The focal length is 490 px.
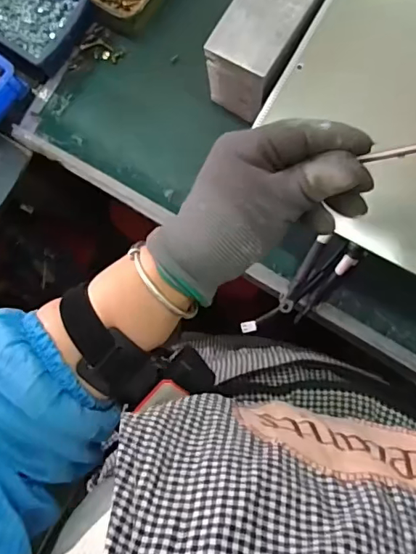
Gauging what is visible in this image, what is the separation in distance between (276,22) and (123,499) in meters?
0.363

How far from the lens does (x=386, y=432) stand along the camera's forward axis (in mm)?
306

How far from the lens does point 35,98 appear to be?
0.518m

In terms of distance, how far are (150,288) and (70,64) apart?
346 mm

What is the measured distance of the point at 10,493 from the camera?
267 mm

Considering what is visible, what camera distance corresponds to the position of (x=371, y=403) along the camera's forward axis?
378 mm

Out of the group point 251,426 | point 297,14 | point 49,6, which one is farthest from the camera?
point 49,6

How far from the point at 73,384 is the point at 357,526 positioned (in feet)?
0.540

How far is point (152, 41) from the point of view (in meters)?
0.515

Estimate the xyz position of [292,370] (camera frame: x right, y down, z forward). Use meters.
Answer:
(0.066, 0.072, 0.411)

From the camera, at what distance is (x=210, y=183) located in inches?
11.65

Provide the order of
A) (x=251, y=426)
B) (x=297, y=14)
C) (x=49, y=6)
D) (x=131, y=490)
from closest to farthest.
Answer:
(x=131, y=490), (x=251, y=426), (x=297, y=14), (x=49, y=6)

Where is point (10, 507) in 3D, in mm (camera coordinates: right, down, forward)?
(-102, 117, 264)

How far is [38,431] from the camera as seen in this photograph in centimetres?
28.5

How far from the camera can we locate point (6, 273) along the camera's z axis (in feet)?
3.140

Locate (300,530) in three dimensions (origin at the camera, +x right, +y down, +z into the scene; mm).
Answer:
(36, 99, 215)

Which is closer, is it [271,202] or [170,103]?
[271,202]

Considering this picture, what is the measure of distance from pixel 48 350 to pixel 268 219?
0.151m

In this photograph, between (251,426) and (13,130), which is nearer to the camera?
(251,426)

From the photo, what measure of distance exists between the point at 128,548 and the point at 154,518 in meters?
0.016

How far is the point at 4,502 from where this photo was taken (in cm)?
26.1

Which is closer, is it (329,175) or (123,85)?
(329,175)

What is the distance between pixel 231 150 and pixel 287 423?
0.160m
